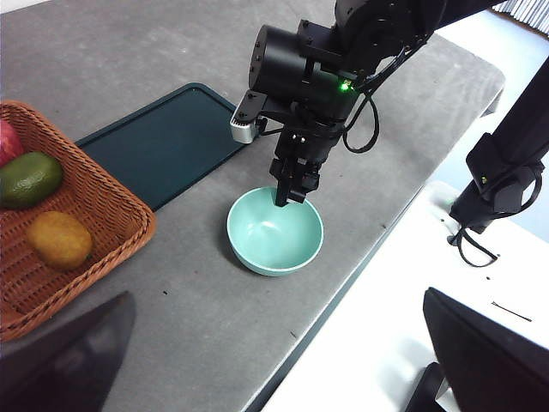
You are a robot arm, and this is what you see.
From this vantage point, how far off is the golden fruit, in mm? Leave out the unit.
Answer: 418
What is the depth value of the green fruit, in mm? Leave out the unit.
Answer: 454
Can you tell how far the surface at (402, 342) is from the camera, in mm? Leave out the unit.
Answer: 475
Find out if the surface at (93, 302) is farther than 260 mm from the camera
Answer: Yes
